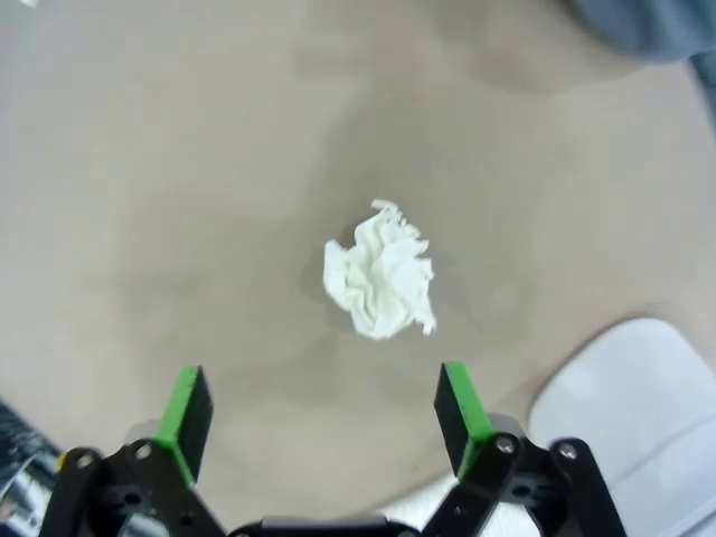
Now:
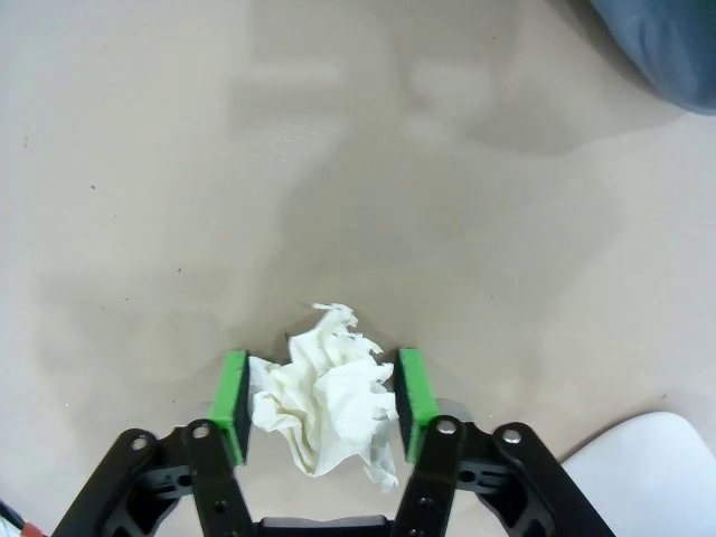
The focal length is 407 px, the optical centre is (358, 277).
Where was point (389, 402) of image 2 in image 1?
[428, 268]
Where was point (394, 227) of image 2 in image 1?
[428, 149]
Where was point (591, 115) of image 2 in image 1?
[560, 73]
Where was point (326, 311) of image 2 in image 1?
[380, 209]
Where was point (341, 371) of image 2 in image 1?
[393, 247]
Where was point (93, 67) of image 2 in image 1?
[213, 38]
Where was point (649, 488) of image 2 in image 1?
[638, 372]
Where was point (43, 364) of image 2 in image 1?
[138, 275]
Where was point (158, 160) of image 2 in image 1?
[264, 103]
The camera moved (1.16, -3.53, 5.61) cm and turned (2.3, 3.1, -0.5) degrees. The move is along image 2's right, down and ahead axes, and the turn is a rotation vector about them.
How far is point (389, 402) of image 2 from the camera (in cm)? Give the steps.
In image 1: (428, 268)
Lens distortion: small
Corrected for the turn = (428, 268) rotated by (-2.3, -3.1, 0.5) degrees = (406, 285)
Disparity in y = 285 − 402 = -117 px
Pixels from centre = 285 − 277 = 8 px
Depth = (focal length × move down − pixels from centre × move ahead) ÷ disparity = (407 × (-3.53) − 8 × 5.61) ÷ (-117) = (-1436.71 − 44.88) ÷ (-117) = -1481.59 ÷ (-117) = 12.7 cm
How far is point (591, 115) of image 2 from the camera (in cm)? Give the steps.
In image 1: (560, 73)
Lens distortion: too large to triangulate
Estimated depth ≈ 10.6 cm
